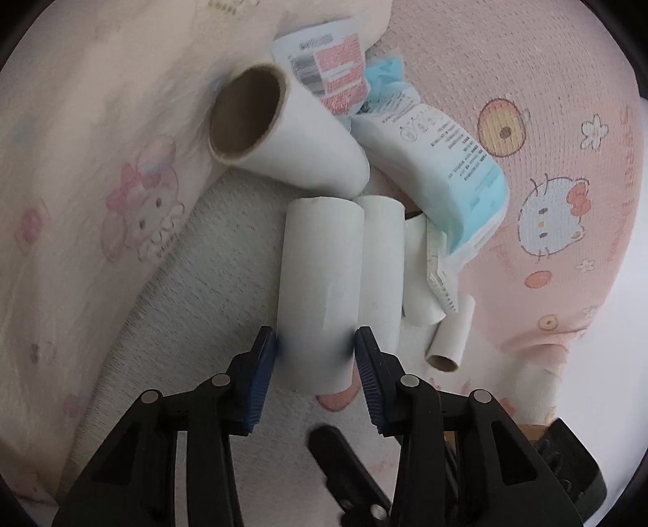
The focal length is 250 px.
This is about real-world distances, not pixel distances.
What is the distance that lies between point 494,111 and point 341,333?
0.264 meters

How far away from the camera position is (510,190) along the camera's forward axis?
0.795 ft

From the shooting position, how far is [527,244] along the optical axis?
0.308 m

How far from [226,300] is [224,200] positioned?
0.050m

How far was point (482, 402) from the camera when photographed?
0.062 metres

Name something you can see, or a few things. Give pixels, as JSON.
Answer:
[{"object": "pink cartoon-print blanket", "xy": [546, 134]}]

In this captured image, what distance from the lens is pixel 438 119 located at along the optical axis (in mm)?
151

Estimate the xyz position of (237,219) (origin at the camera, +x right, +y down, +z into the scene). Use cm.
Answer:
(-4.3, -2.5, 12.1)

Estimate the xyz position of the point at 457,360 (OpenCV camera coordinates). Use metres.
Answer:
(0.157, 0.107, 0.245)

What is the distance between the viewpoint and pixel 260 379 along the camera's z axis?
85 mm

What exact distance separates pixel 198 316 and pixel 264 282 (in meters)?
0.040

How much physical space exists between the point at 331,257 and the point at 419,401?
7.6cm

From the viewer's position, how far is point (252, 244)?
12.6 cm

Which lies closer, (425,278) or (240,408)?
(240,408)

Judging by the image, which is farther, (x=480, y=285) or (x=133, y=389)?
(x=480, y=285)

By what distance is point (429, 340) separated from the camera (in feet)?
0.860

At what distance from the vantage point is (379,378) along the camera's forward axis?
0.270ft

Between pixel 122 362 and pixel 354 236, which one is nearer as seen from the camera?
pixel 122 362
